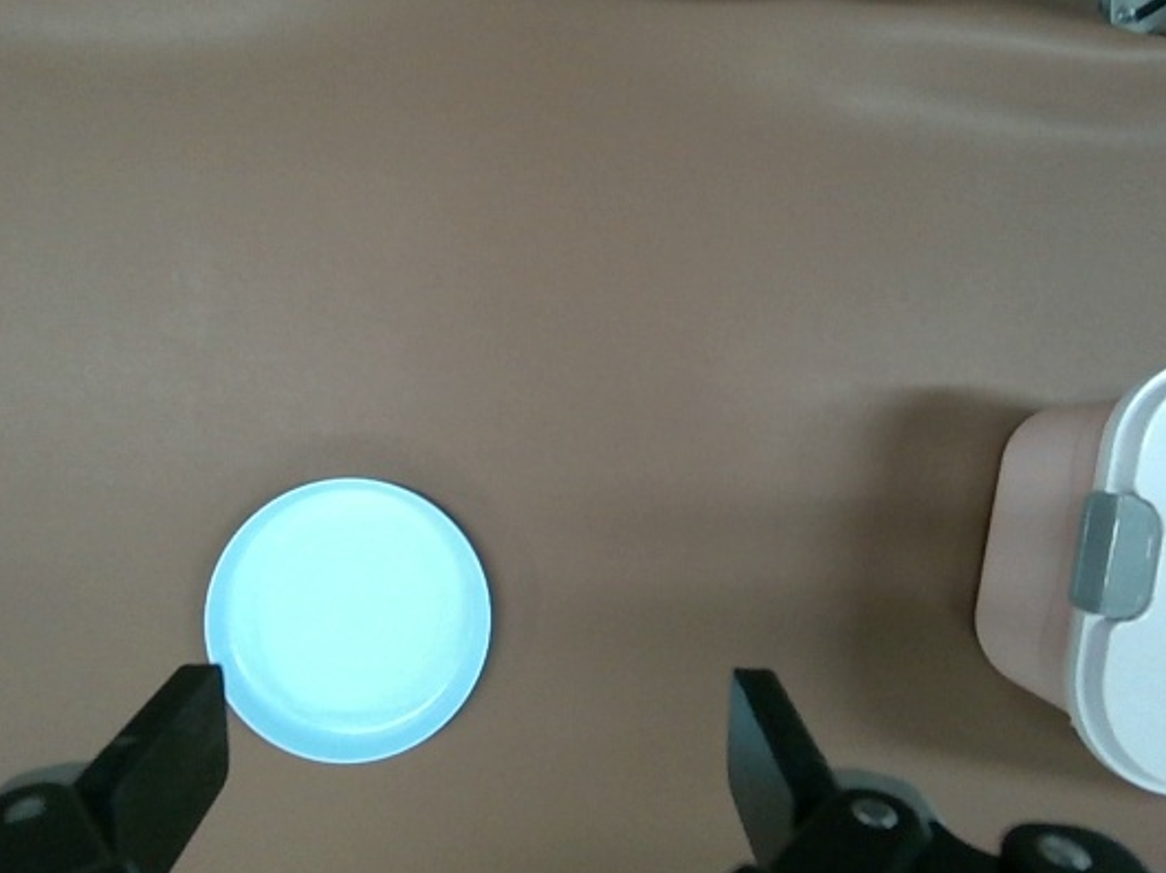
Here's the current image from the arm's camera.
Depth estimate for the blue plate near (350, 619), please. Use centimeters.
I'd estimate 57.1 cm.
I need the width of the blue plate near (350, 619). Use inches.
It measures about 7.4 in.
